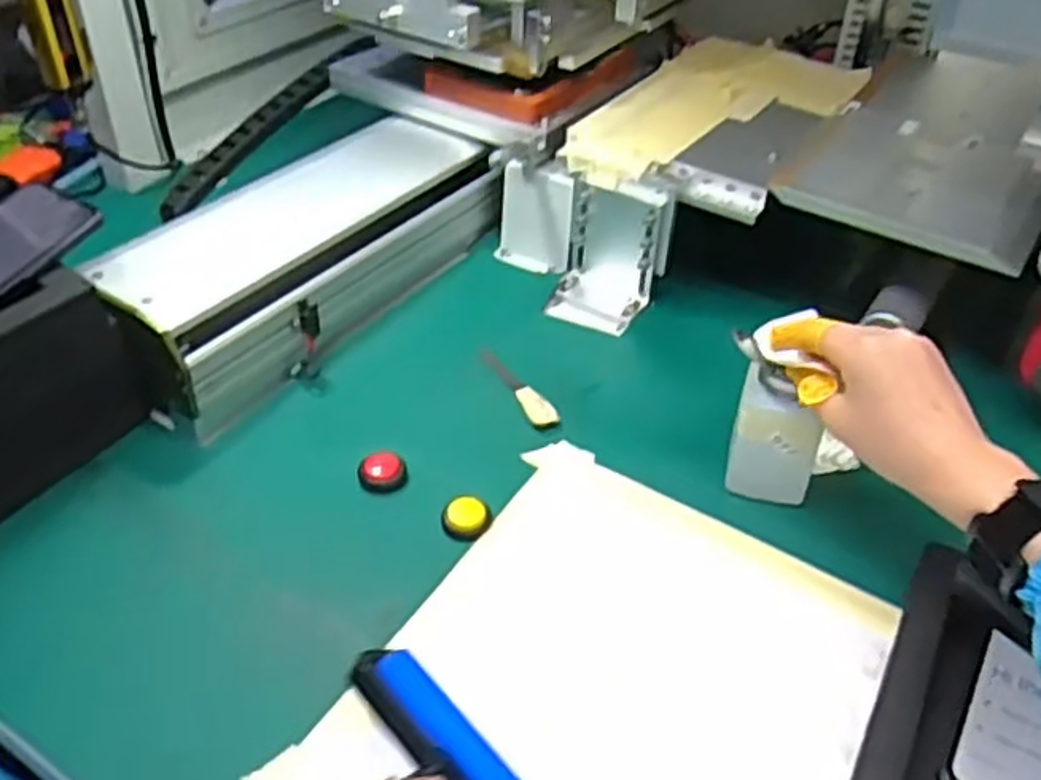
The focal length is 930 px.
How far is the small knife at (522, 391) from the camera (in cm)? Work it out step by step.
Opposite edges: (489, 351), (546, 429)
True span parallel to the image plane ≈ 7.1 cm
Span in the image = √((546 − 489)² + (429 − 351)²) = 97 px
Distance = focal length × true span / span in the image = 930 × 7.1 / 97 = 68.1 cm
